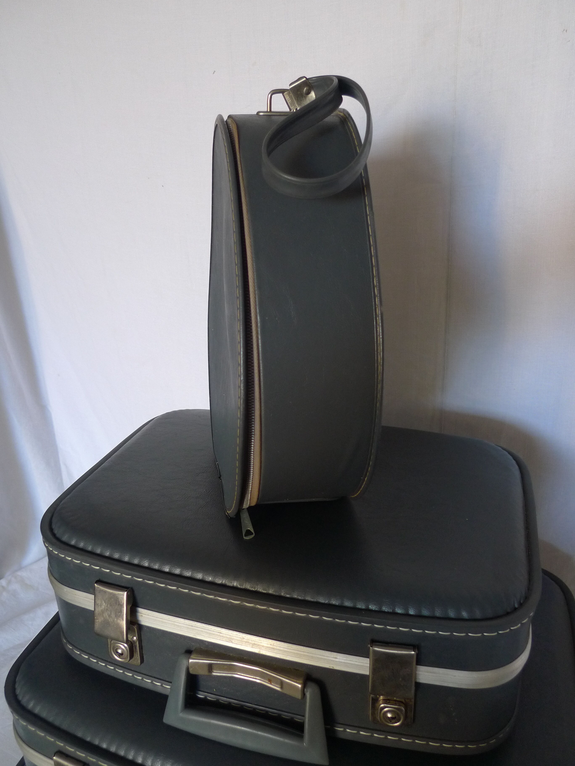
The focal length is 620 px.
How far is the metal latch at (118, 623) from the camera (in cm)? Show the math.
Endpoints: (110, 584), (121, 662)
Real span ≈ 6.1 cm
Span in pixels = √((121 - 110)² + (662 - 584)²) = 79 px
Distance = focal length · real span / span in pixels = 620 · 6.1 / 79 = 47.9 cm
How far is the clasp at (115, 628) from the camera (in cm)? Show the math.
Endpoints: (112, 584), (121, 662)
Real span ≈ 6.1 cm
Span in pixels = √((121 - 112)² + (662 - 584)²) = 79 px
Distance = focal length · real span / span in pixels = 620 · 6.1 / 79 = 47.9 cm
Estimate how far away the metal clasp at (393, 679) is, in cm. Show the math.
Endpoints: (393, 644), (390, 726)
Real span ≈ 5.7 cm
Span in pixels = √((393 - 390)² + (726 - 644)²) = 82 px
Distance = focal length · real span / span in pixels = 620 · 5.7 / 82 = 43.1 cm
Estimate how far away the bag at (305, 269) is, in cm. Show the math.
Endpoints: (300, 79), (300, 501)
Real span ≈ 36.1 cm
Span in pixels = 501 - 79 = 422 px
Distance = focal length · real span / span in pixels = 620 · 36.1 / 422 = 53.0 cm
